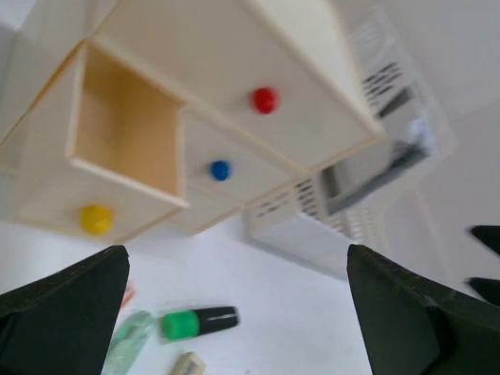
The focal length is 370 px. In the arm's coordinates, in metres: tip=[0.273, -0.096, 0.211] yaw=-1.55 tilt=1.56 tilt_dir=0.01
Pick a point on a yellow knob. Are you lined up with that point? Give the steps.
Yellow knob: at (96, 216)
Where the gripper would land if lowered vertically: (20, 359)
Offset right in the picture ≈ -0.025 m (measured in the arm's xy plane; from this camera angle, the point appears right of the landing spot)
Offset up in the picture ≈ 0.051 m
Picture right, in the arm's axes = (cos(yaw), sin(yaw)) = (cos(-1.55), sin(-1.55)) = (0.021, -1.000)
Picture up, in the arm's axes = (-sin(yaw), cos(yaw)) = (1.000, 0.021)
Move = offset right * picture right + offset up * picture up = -0.025 * (0.021, -1.000) + 0.051 * (1.000, 0.021) = (0.050, 0.026) m
Goal = tip + move = (0.273, -0.096) + (0.050, 0.026) = (0.323, -0.070) m
Length of the move = sqrt(0.050^2 + 0.026^2) = 0.056 m
Lined up (within 0.02 m)? 0.056 >= 0.02, so no
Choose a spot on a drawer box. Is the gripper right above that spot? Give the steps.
Drawer box: at (104, 140)
Where the gripper would land if lowered vertically: (20, 359)
Offset right in the picture ≈ -0.023 m (measured in the arm's xy plane; from this camera angle, the point appears right of the landing spot)
Offset up in the picture ≈ 0.145 m
Picture right, in the arm's axes = (cos(yaw), sin(yaw)) = (cos(-1.55), sin(-1.55)) = (0.021, -1.000)
Picture up, in the arm's axes = (-sin(yaw), cos(yaw)) = (1.000, 0.021)
Move = offset right * picture right + offset up * picture up = -0.023 * (0.021, -1.000) + 0.145 * (1.000, 0.021) = (0.145, 0.026) m
Goal = tip + move = (0.273, -0.096) + (0.145, 0.026) = (0.418, -0.070) m
Length of the move = sqrt(0.145^2 + 0.026^2) = 0.147 m
Lined up (within 0.02 m)? 0.147 >= 0.02, so no
